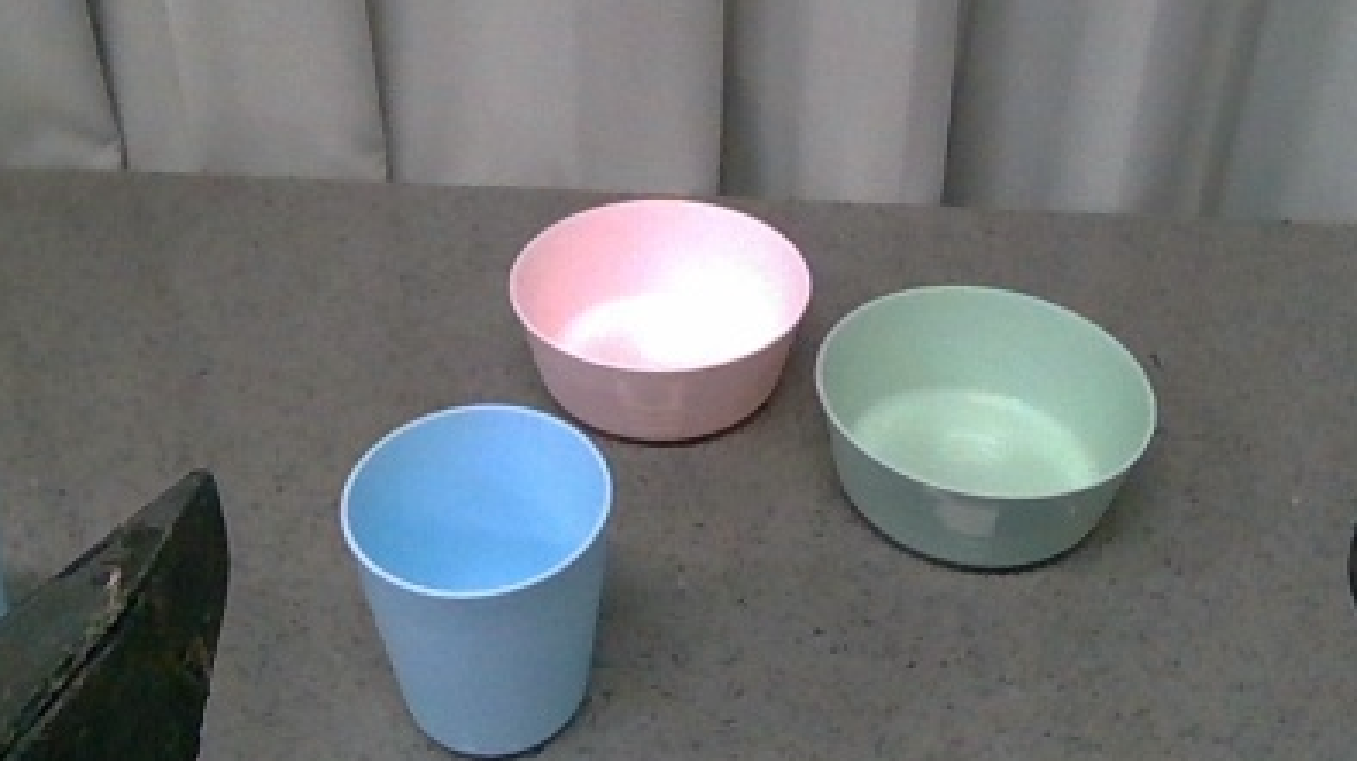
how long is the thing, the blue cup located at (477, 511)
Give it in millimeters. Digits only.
102
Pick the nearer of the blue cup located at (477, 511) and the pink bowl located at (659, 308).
blue cup
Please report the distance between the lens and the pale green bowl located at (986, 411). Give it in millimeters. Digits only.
544
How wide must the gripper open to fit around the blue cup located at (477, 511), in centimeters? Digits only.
6.5
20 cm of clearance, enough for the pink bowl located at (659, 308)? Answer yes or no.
yes
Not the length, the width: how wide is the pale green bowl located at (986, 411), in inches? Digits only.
4.6
